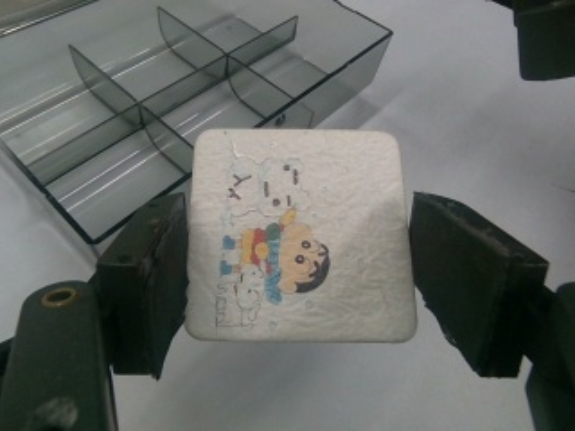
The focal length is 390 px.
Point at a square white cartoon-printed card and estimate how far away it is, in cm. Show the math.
Pixel: (299, 264)
Edges: (189, 235), (406, 235)
Apparent span = 406 - 189 = 217 px
True span: about 5.0 cm
Depth = focal length * true span / apparent span = 390 * 5.0 / 217 = 9.0 cm
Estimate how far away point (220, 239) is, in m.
0.090
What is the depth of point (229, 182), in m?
0.094
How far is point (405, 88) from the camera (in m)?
0.251
